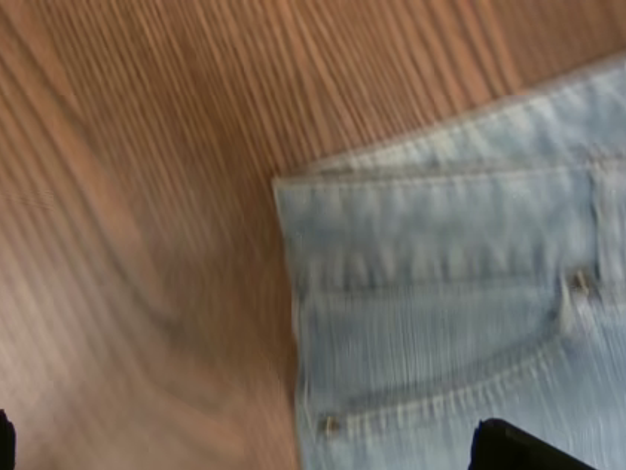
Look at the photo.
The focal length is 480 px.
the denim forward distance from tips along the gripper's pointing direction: 11cm
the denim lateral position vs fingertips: 8cm to the right
